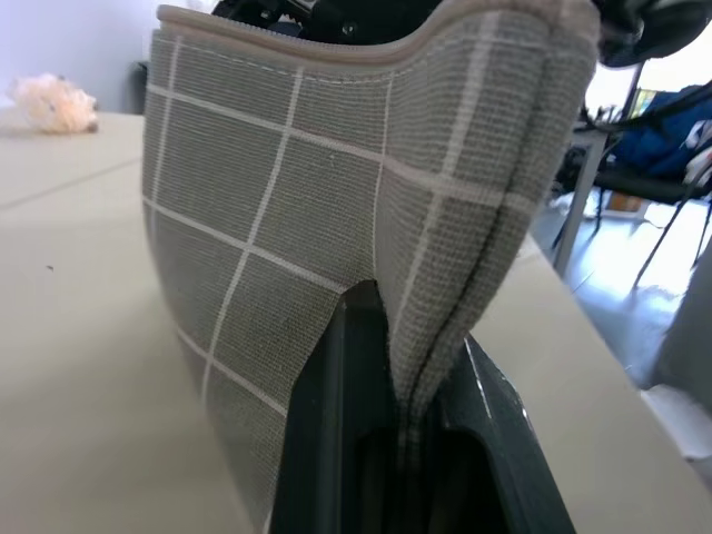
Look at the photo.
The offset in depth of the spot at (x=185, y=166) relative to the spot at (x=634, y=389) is -7 centimeters.
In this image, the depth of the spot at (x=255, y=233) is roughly 11 centimeters.
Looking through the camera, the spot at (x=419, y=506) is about 6 centimeters away.
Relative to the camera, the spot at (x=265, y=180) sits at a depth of 11 centimeters.
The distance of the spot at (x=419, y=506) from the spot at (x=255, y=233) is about 8 centimeters.
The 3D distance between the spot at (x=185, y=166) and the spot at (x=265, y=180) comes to 3 centimeters.
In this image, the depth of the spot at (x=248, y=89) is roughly 11 centimeters.
